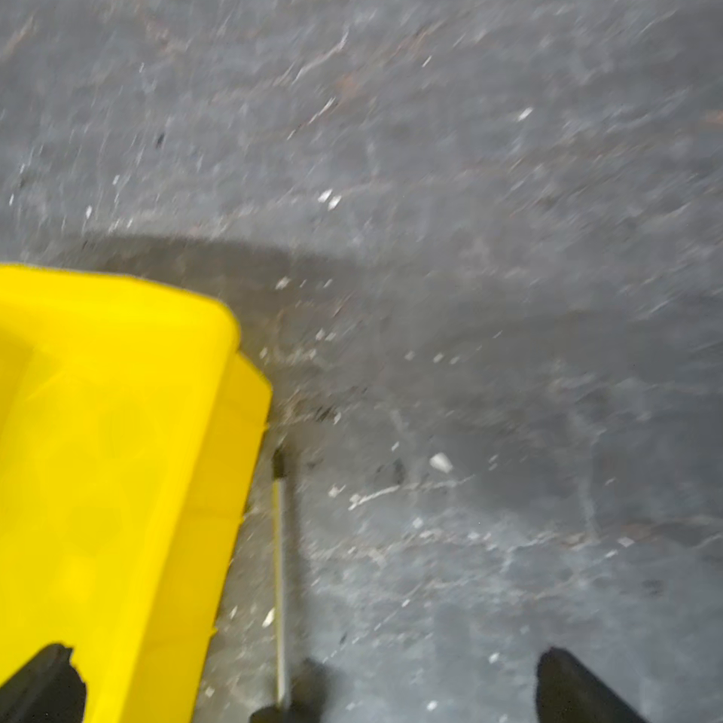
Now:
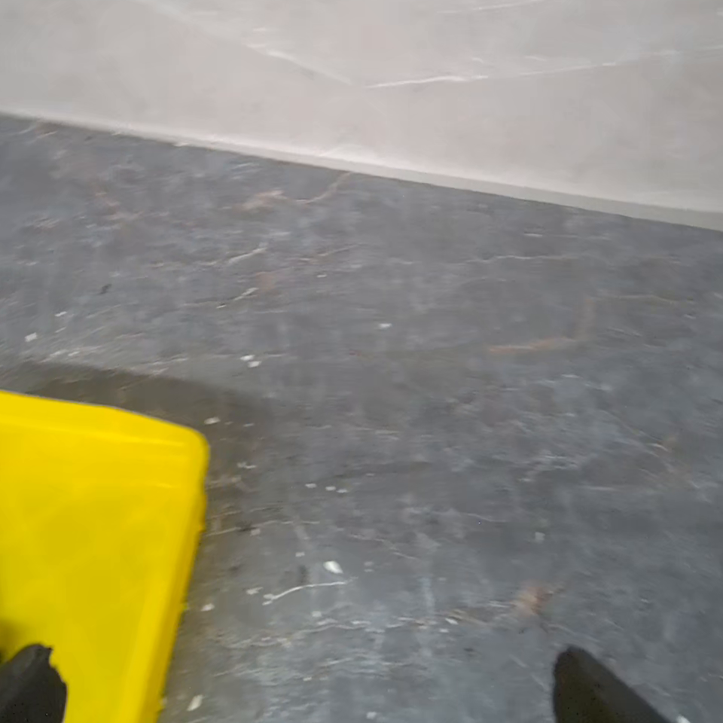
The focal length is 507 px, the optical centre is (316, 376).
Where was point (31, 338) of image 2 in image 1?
[89, 213]
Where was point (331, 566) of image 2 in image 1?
[439, 462]
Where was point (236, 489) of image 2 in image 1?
[314, 366]
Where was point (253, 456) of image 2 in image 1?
[334, 322]
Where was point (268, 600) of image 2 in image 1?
[354, 503]
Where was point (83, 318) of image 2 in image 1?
[137, 180]
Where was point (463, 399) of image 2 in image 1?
[655, 207]
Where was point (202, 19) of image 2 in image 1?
out of view
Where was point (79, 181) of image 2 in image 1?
[127, 16]
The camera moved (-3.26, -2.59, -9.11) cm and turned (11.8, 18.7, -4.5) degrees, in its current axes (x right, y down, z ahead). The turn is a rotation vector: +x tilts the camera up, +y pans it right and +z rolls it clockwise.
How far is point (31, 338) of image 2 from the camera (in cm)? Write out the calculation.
Match in image 1: (89, 213)
Lens distortion: small, but non-square pixels can throw off triangulation
Depth: about 37.0 cm
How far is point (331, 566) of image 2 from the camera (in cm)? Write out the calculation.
Match in image 1: (439, 462)
Lens distortion: small, but non-square pixels can throw off triangulation
Depth: about 31.0 cm
